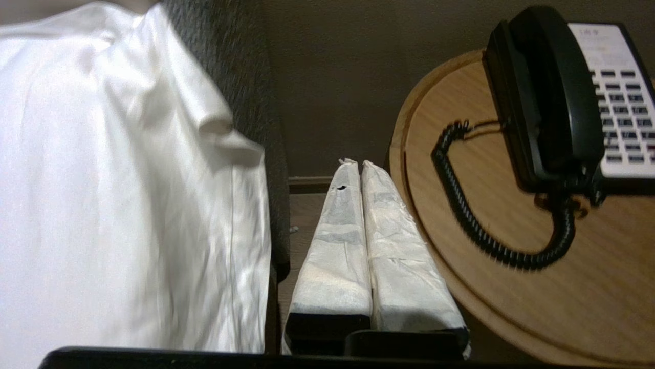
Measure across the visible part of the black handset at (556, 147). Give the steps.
True span: about 23.0 cm
Edges: (487, 46), (597, 205)
Apparent span = sqrt((597 - 487)^2 + (205 - 46)^2) = 193 px
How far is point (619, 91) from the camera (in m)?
0.361
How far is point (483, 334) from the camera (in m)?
0.309
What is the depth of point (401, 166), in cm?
36.0
